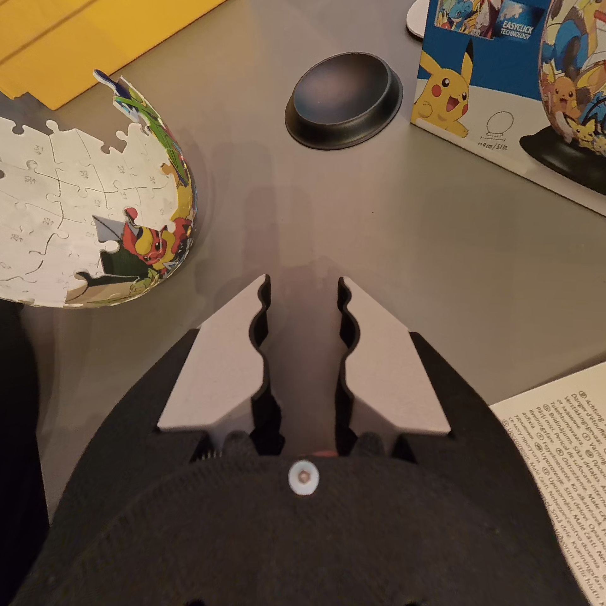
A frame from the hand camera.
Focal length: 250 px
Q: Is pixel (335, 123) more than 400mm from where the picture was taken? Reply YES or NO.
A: NO
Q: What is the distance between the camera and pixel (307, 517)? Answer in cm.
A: About 4.4cm from the camera.
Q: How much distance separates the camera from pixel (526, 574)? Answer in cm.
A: It's about 3.9cm away.
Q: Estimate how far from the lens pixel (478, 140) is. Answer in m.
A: Roughly 0.154m.
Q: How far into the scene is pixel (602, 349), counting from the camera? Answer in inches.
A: Approximately 4.7in.
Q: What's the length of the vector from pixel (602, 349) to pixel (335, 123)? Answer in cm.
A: Around 20.1cm, point to point.
